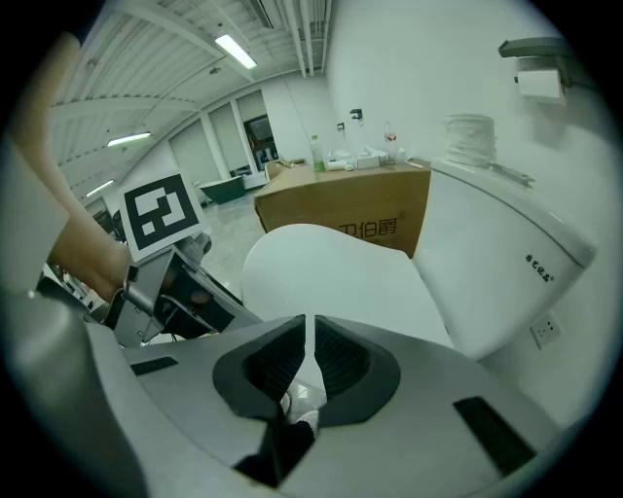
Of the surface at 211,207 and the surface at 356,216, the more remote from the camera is the surface at 211,207.
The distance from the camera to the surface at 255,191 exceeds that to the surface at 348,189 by three hundred eleven centimetres.
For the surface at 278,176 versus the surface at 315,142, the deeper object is the surface at 278,176.
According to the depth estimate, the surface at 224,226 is two hundred eleven centimetres from the camera.
